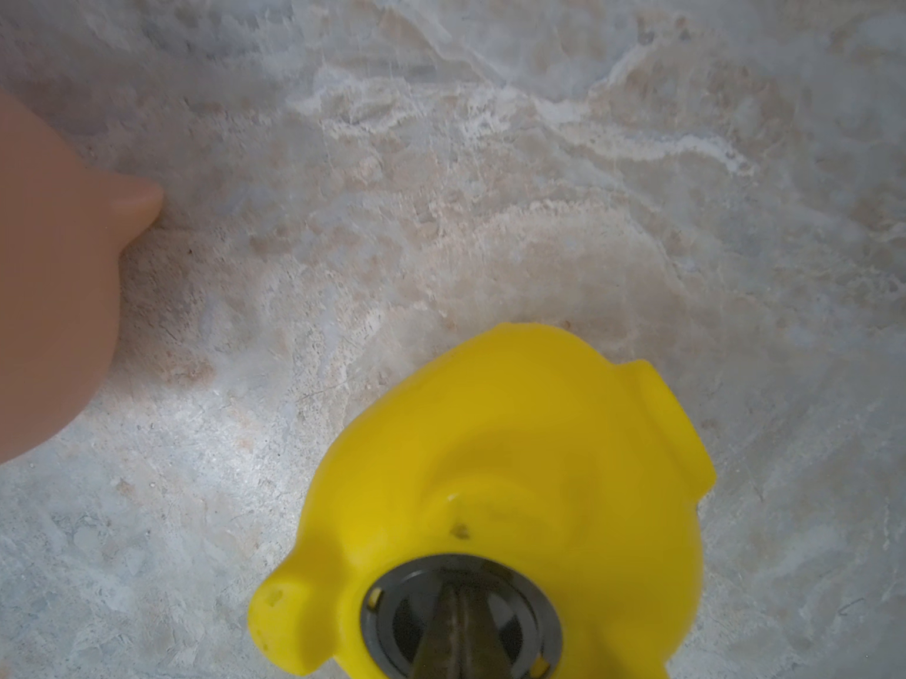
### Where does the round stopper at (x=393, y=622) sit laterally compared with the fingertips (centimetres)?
left: 1.6

